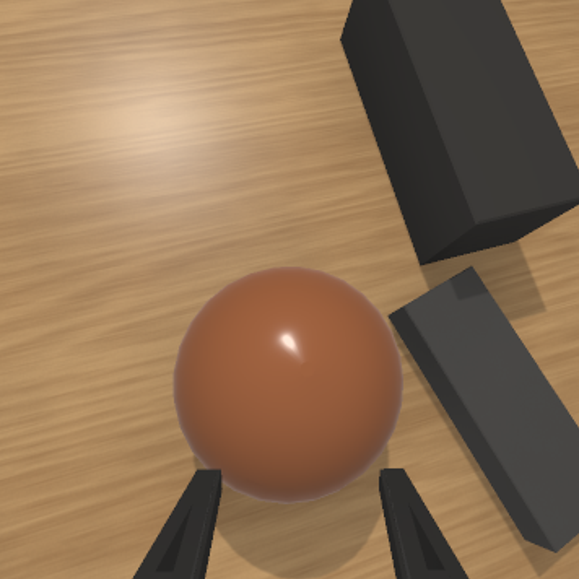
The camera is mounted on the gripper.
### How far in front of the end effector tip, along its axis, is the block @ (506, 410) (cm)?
That'd be 6.1 cm.

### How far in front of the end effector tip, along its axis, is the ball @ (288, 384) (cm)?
That'd be 1.7 cm.

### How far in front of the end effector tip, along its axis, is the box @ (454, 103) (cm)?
That'd be 9.3 cm.

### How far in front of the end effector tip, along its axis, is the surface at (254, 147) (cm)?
That'd be 12.7 cm.

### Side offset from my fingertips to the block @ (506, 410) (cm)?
Something like 7.1 cm right.

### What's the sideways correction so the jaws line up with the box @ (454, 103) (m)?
0.052 m right.

